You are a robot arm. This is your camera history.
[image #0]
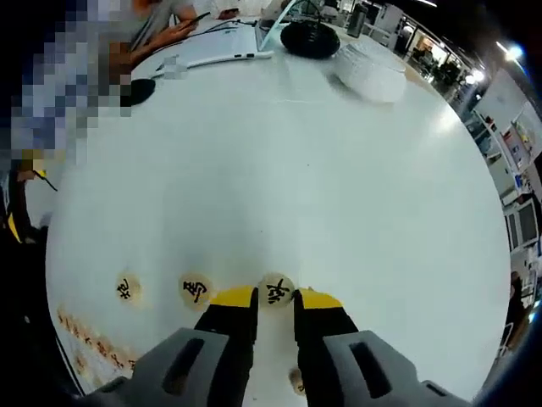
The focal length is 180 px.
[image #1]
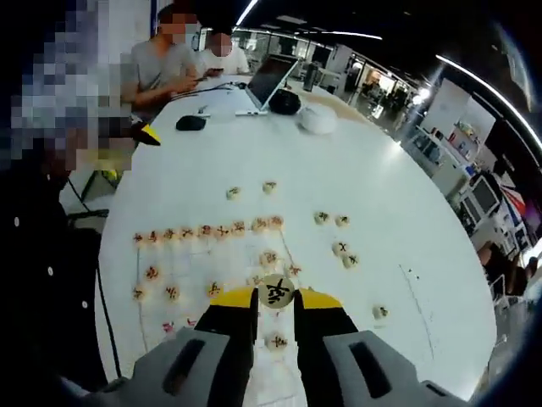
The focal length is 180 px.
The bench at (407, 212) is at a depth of 41.0 cm.
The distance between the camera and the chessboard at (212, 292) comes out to 21.1 cm.
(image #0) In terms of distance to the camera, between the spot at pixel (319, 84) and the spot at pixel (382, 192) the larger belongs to the spot at pixel (319, 84).
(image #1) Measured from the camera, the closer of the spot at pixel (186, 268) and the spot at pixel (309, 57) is the spot at pixel (186, 268).
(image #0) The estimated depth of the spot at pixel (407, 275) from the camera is 13.2 cm.
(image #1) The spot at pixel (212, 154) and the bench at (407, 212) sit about 54.6 cm from each other.
